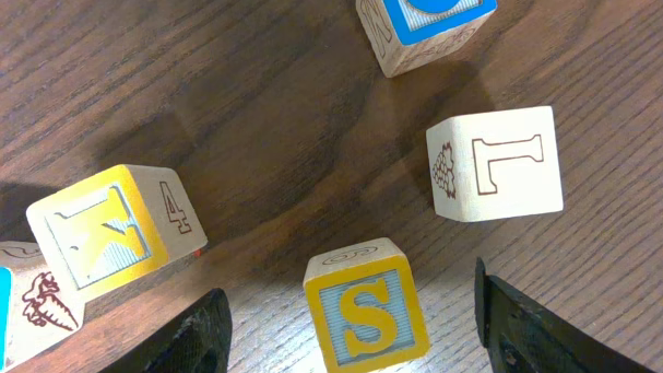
Q: After rotating the image a quarter turn to the left, would the cube at (115,225) sit below or above the block at (357,280)? Answer in JSON.
A: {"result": "below"}
Q: A sideways reach starts at the cube at (115,225) and ends at the block at (357,280). Which image direction is that, left or right? Answer in JSON.
A: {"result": "right"}
